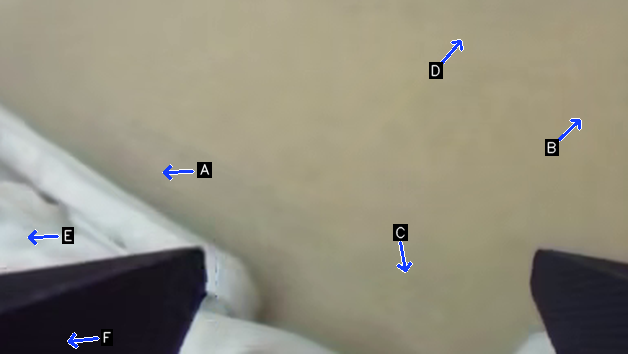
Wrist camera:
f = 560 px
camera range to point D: 14 inches
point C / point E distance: 8 inches
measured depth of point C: 11 inches
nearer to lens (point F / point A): Point F
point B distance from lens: 12 inches
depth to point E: 10 inches
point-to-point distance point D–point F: 13 inches
